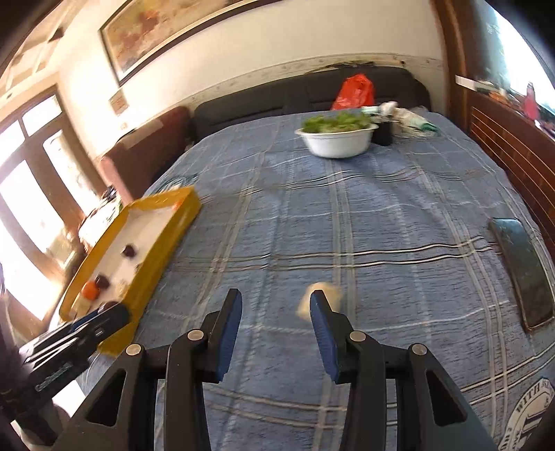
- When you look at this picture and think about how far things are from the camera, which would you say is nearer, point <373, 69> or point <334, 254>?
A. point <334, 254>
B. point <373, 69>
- A
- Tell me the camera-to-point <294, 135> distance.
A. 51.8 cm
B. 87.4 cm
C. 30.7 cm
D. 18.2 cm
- A
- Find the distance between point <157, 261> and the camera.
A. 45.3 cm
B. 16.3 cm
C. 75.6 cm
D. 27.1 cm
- D
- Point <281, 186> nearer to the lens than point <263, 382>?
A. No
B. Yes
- A
